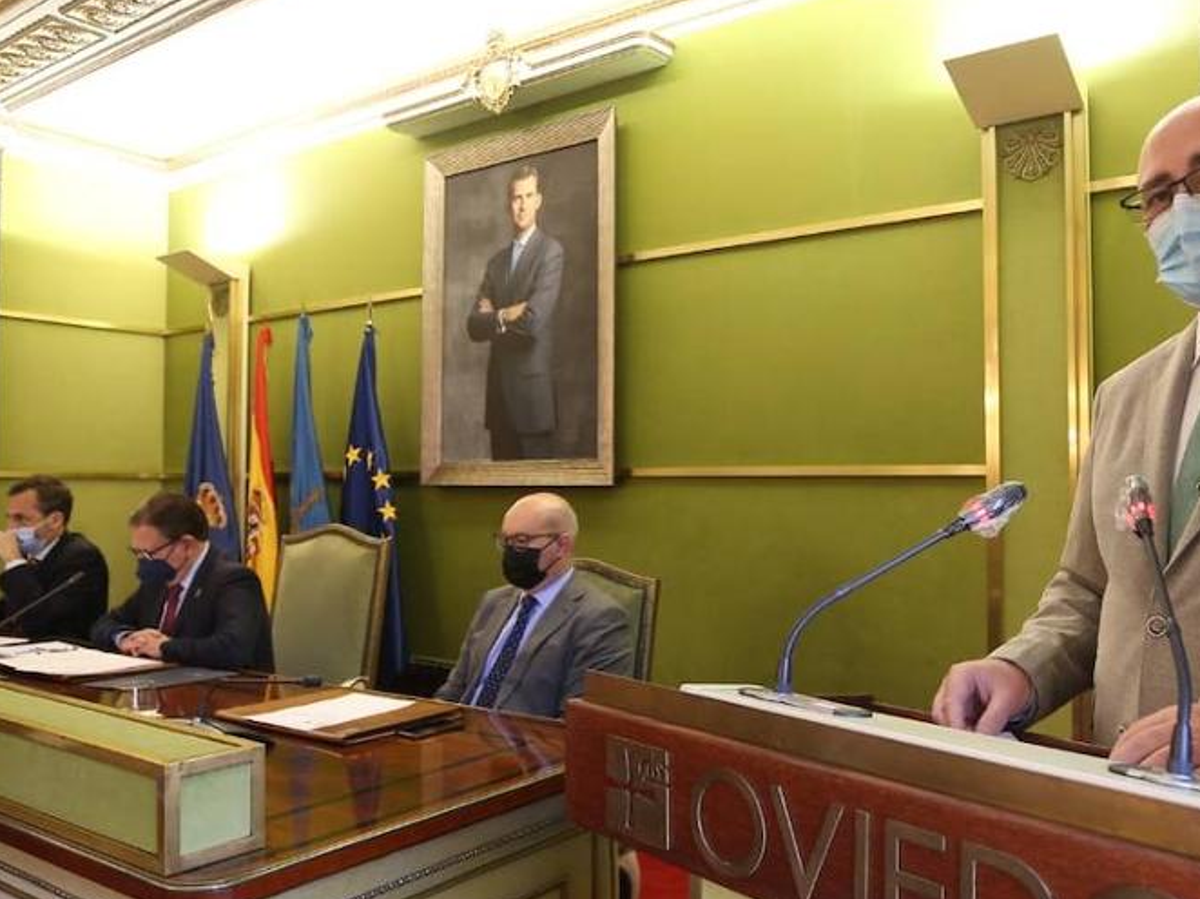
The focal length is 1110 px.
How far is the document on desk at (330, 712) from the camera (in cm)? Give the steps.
Opposite edges: (248, 717), (413, 701)
Physical span across the view ≈ 35.5 cm
Span in the image = √((413 − 248)² + (717 − 701)²) = 166 px
Distance = focal length × physical span / span in the image = 1110 × 35.5 / 166 = 237.4 cm
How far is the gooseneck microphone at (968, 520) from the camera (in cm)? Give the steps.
Opposite edges: (767, 695), (1025, 483)
Physical span across the view ≈ 32.4 cm
Span in the image = √((1025 − 767)² + (695 − 483)²) = 334 px
Distance = focal length × physical span / span in the image = 1110 × 32.4 / 334 = 107.7 cm
